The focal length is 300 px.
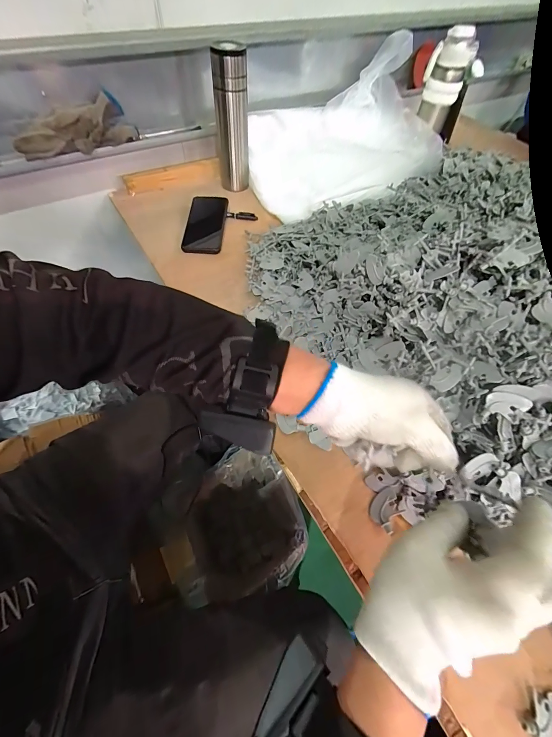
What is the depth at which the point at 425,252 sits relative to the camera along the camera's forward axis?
43.0 cm

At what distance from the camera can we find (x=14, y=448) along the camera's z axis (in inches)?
21.30

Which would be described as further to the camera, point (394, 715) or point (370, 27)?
point (370, 27)

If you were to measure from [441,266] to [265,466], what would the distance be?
1.557 ft

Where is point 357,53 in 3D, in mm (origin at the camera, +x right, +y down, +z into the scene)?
(220, -851, 819)

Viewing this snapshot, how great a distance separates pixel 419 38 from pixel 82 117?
936 mm

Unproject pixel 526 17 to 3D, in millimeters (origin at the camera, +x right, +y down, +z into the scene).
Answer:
(800, -1123, 967)

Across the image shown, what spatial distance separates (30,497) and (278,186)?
77.8 cm

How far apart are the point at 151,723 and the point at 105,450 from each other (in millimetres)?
311

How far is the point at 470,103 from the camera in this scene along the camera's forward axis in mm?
1189

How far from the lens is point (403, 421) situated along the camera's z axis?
248 millimetres

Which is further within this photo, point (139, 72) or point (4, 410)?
point (4, 410)

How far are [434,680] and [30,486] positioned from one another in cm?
50.7

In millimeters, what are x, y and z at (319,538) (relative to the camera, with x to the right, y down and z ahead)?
(126, 487, 866)

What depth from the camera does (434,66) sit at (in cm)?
75.3

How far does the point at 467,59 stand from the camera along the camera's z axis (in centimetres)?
72.0

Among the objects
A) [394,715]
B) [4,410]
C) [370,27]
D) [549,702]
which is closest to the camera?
[394,715]

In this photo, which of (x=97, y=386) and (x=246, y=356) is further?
(x=97, y=386)

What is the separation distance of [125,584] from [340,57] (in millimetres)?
1260

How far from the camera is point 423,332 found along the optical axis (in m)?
0.41

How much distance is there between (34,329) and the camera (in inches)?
7.75

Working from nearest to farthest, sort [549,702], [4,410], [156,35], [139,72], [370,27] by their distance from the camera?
[549,702], [156,35], [139,72], [4,410], [370,27]

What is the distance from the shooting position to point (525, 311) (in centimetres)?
37.2
